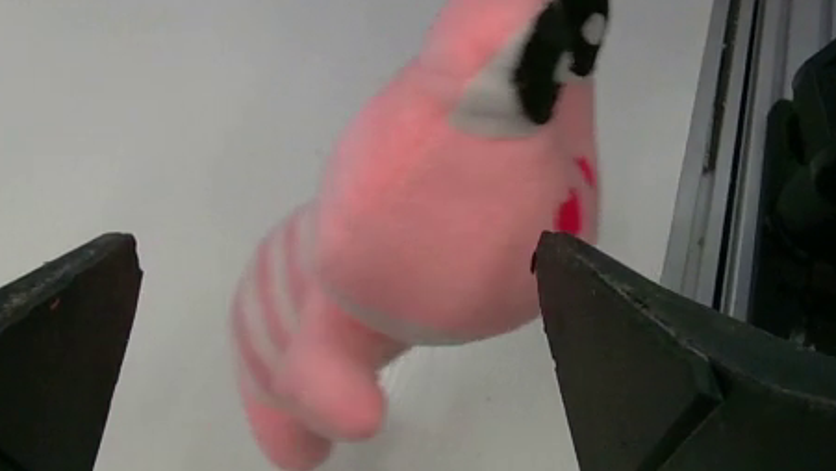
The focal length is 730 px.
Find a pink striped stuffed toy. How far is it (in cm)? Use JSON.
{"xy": [464, 160], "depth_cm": 17.4}
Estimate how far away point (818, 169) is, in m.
0.36
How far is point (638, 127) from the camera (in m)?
0.51
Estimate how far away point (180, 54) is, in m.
0.57
